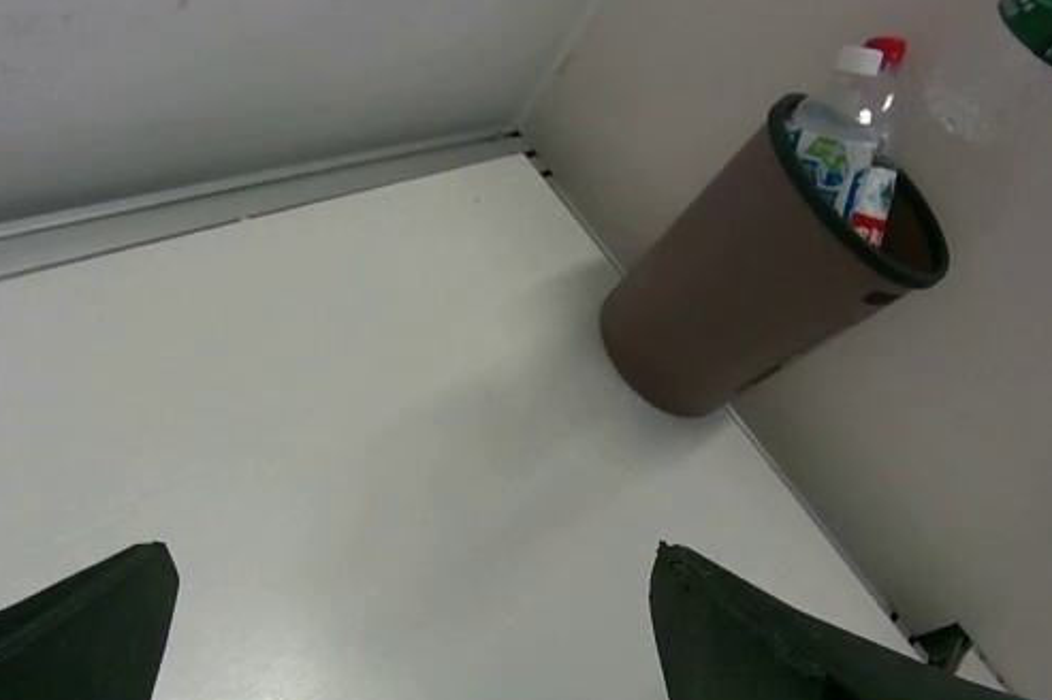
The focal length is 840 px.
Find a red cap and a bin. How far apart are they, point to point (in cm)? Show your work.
Red cap: at (895, 48), depth ≈ 67.8 cm
Bin: at (758, 276), depth ≈ 67.5 cm
Gap across the image ≈ 22.1 cm
Depth gap = 67.8 − 67.5 = 0.3 cm
Straight-line distance = √(gap across the image² + depth gap²) = √(22.1² + 0.3²) = 22.1 cm
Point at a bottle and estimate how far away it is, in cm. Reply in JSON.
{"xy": [833, 133], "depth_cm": 63.5}
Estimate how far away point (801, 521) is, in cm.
83.4
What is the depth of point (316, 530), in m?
0.560
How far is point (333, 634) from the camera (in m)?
0.529
